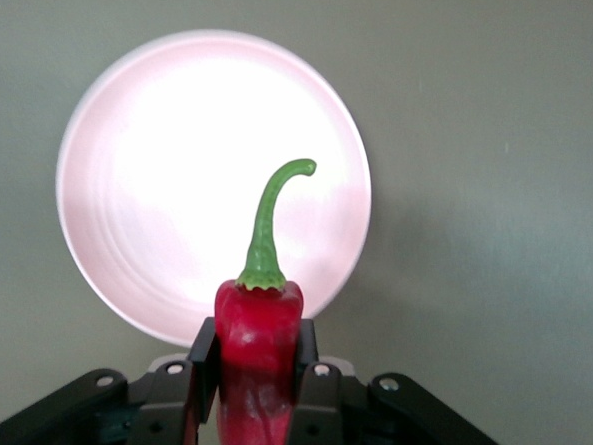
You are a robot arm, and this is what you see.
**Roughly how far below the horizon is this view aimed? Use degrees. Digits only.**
83

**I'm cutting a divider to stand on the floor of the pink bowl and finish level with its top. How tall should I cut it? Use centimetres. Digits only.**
2.0

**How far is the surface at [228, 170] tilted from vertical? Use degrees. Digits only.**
89

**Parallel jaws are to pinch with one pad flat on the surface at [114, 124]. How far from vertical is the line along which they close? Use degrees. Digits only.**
22

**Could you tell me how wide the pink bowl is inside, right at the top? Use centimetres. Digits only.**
18.4

